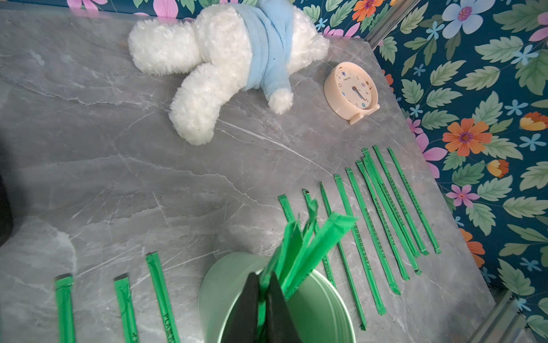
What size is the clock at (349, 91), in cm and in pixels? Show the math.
Real size: about 12.4 cm
Endpoints: (335, 66), (364, 116)
Apparent size = sqrt((364 - 335)^2 + (116 - 66)^2) = 58 px
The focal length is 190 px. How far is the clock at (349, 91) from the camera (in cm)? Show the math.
Depth = focal length * real size / apparent size = 190 * 12.4 / 58 = 40.6 cm
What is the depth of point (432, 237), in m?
0.423
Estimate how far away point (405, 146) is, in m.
0.493
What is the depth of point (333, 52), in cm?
50.0
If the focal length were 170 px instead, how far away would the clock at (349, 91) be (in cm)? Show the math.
Depth = focal length * real size / apparent size = 170 * 12.4 / 58 = 36.3 cm
